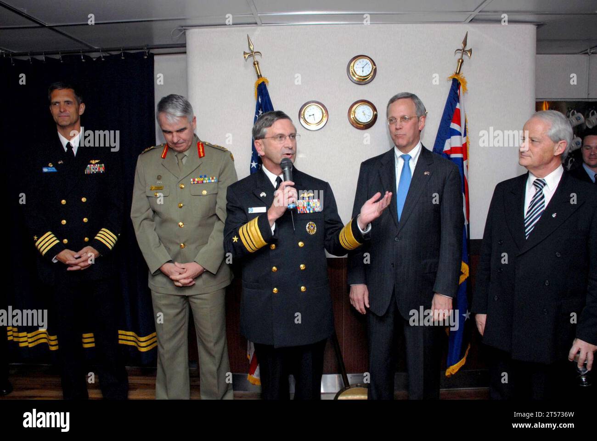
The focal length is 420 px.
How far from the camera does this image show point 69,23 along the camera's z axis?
9.73ft

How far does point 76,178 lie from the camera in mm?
2693

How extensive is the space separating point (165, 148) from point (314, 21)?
1427 mm

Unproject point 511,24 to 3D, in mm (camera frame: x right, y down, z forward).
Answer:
(1580, -1458, 3152)

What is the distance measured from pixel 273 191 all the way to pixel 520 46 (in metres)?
2.34

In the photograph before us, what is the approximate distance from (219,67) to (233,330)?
198 cm

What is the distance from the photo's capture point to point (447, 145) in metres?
3.02

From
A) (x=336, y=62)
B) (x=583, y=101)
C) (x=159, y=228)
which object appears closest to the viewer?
(x=159, y=228)

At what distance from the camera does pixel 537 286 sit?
1985mm

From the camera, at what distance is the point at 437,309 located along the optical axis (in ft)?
7.01

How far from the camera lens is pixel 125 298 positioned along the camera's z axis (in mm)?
3477

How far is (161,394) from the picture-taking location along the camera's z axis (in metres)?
2.67

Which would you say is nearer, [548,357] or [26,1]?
[548,357]

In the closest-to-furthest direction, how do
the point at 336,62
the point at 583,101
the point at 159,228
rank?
the point at 159,228 < the point at 336,62 < the point at 583,101

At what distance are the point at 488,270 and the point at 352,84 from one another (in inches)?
66.8

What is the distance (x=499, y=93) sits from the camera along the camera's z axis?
3195 millimetres

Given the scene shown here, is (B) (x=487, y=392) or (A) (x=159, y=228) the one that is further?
(B) (x=487, y=392)

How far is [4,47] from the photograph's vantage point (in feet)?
11.2

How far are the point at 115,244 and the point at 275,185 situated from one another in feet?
4.02

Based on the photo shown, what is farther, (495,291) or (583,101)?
(583,101)

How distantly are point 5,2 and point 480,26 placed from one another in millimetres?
3202

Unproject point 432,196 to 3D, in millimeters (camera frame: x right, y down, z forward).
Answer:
(693, -122, 2191)
